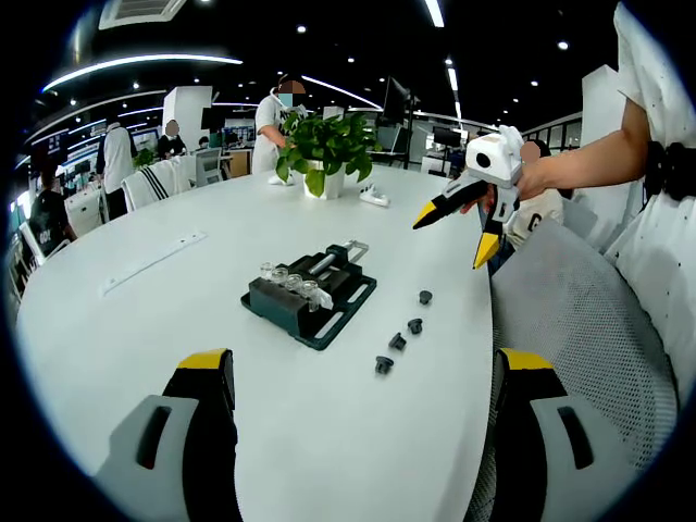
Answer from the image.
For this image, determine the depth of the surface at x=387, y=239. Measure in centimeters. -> 49.9 cm.
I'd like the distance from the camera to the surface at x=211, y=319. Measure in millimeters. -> 242 mm.
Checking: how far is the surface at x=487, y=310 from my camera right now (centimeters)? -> 30.8 cm.
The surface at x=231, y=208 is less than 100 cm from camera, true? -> Yep.
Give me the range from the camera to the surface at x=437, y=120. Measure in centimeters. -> 478.7 cm.
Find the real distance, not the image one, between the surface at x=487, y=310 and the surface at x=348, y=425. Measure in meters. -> 0.264 m.
